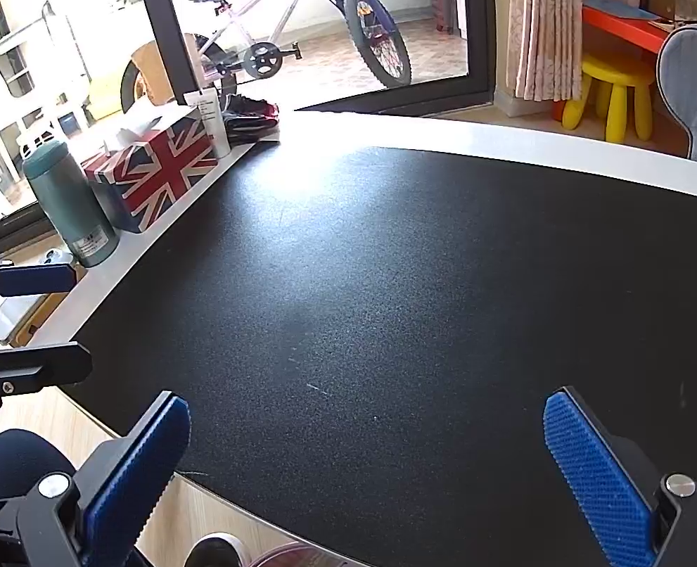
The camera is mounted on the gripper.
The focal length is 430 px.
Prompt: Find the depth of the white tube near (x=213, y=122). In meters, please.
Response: Depth: 0.564m.

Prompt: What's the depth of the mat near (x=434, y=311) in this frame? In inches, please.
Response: The camera is 13.5in from the mat near (x=434, y=311).

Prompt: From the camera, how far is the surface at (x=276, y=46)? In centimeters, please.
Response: It's roughly 148.7cm from the lens.

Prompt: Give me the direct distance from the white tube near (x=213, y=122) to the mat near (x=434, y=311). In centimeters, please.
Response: Somewhere around 42.4cm.

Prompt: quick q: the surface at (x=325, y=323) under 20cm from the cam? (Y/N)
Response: N

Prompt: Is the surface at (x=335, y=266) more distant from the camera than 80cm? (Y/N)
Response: N

